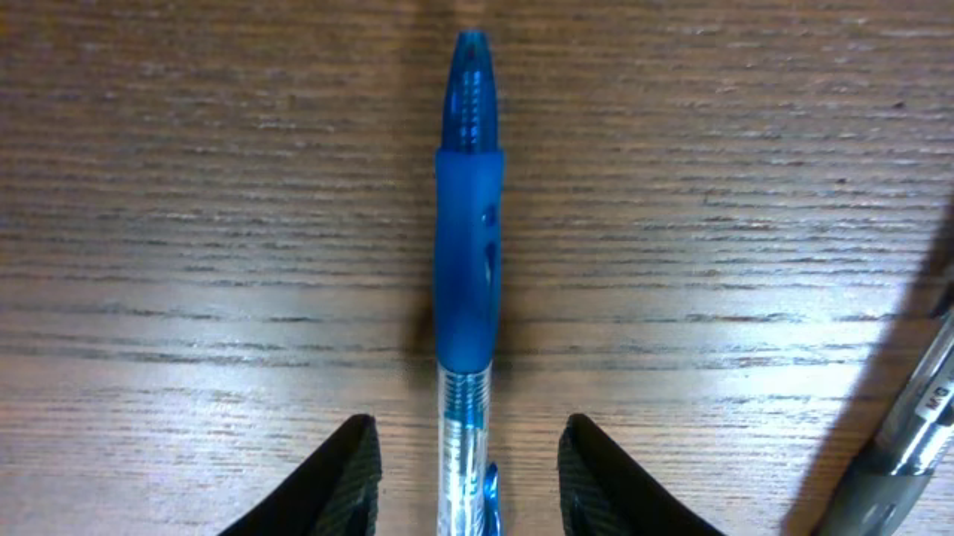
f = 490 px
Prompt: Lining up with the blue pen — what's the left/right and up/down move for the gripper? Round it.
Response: 0 cm to the left, 4 cm up.

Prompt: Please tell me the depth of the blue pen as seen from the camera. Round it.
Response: About 8 cm.

